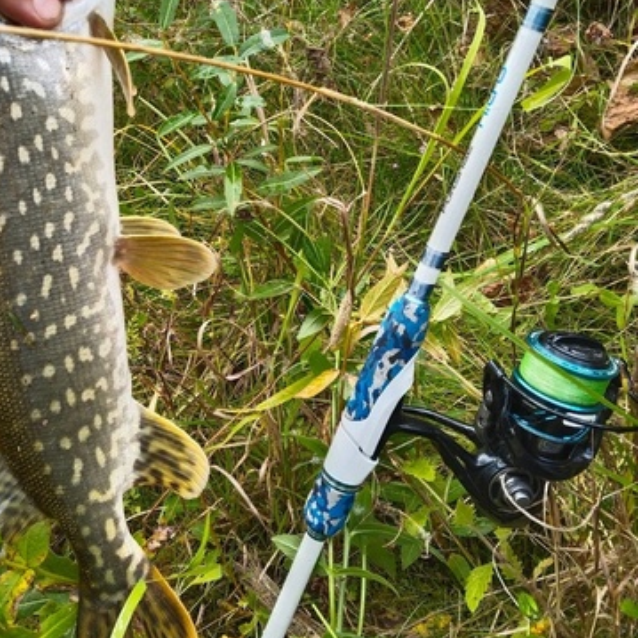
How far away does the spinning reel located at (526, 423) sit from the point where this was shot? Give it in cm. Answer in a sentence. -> The spinning reel located at (526, 423) appears at a camera distance of 66.6 cm.
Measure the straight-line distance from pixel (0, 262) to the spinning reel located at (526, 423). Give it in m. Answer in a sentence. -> Taking depth into account, pixel (0, 262) and the spinning reel located at (526, 423) are 0.284 m apart.
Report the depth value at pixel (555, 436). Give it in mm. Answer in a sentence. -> The distance from the camera to pixel (555, 436) is 660 mm.
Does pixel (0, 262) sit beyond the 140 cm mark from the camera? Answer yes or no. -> no
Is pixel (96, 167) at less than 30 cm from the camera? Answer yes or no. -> no
